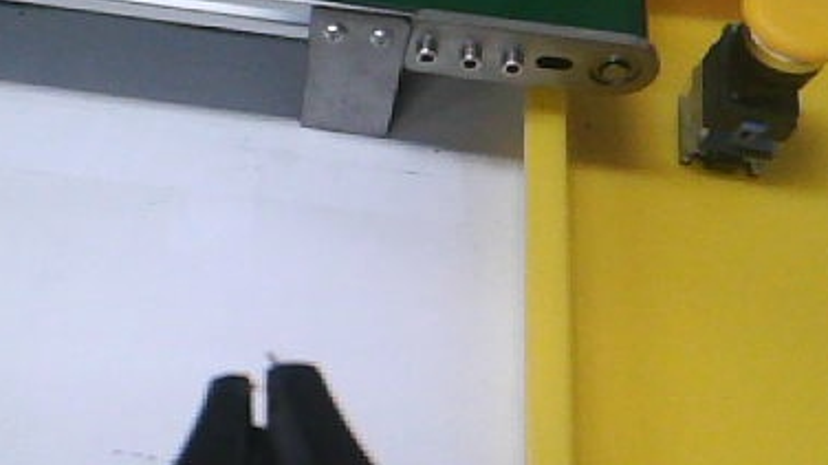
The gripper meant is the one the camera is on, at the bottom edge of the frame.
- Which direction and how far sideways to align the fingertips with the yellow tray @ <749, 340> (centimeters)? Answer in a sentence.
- The off-center distance of the yellow tray @ <749, 340> from the gripper centerline is 16.1 cm right.
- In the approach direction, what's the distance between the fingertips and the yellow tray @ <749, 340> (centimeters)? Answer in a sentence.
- The approach-axis offset between the TCP and the yellow tray @ <749, 340> is 22.4 cm.
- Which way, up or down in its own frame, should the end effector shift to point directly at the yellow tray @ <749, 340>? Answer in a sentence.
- To aim directly at the yellow tray @ <749, 340>, the end effector must shift, in its own frame, down.
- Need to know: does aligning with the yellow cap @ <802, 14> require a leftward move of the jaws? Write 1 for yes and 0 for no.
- 0
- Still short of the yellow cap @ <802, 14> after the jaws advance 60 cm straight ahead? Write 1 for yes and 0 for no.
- 0
